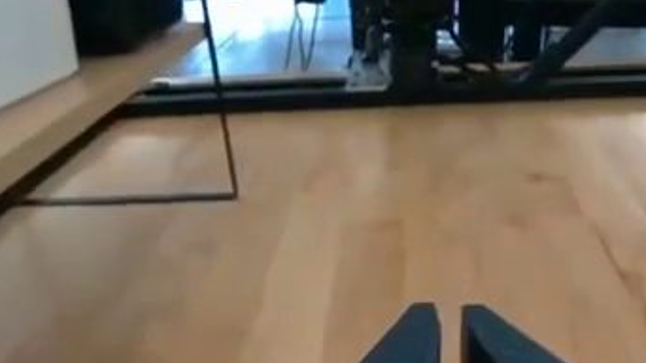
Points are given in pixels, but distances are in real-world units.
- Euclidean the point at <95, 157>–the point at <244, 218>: 24.1 centimetres
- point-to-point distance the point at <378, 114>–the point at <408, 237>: 28.8 centimetres
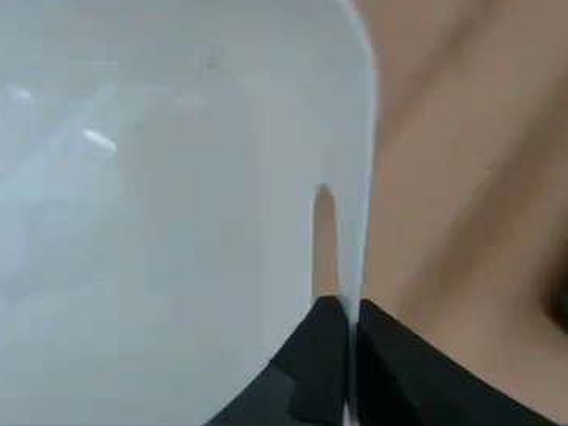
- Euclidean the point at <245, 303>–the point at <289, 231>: 3.0 centimetres
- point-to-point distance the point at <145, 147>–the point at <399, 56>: 9.2 centimetres
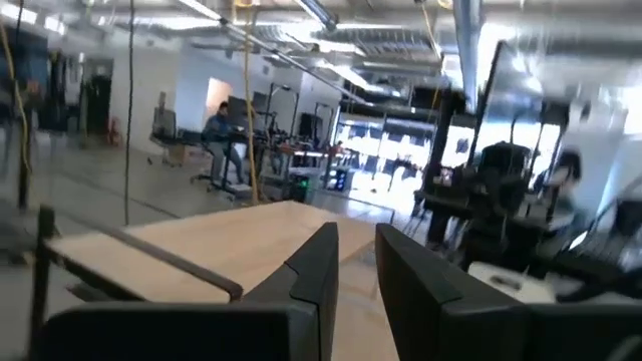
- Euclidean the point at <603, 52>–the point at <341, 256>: 326.2 centimetres
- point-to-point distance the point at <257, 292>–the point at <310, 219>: 47.1 centimetres
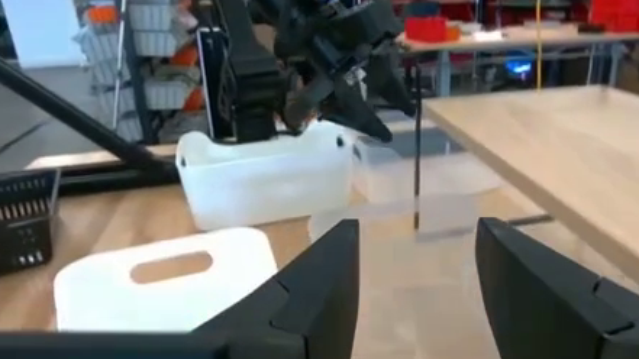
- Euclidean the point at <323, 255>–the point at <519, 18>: 379.3 centimetres
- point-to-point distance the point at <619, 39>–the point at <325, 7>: 239.4 centimetres
